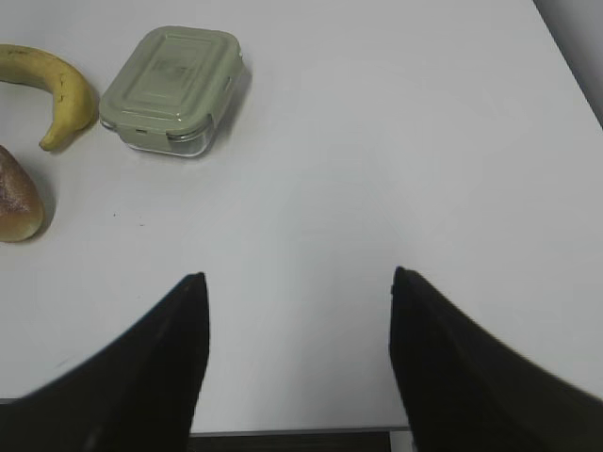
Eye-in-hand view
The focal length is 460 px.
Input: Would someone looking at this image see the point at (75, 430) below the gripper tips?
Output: Yes.
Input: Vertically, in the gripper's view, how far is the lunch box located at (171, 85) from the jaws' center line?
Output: Approximately 0.004 m up.
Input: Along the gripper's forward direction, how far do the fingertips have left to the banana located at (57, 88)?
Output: That'd be 0.351 m.
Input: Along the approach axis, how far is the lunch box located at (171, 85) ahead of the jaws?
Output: 0.317 m in the pointing direction.
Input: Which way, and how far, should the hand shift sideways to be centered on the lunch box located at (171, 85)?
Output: 0.106 m left, roughly.
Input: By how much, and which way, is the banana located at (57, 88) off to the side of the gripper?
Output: Close to 0.220 m left.
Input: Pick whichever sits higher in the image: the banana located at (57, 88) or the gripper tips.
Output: In the image, the banana located at (57, 88) appears higher than the gripper tips.
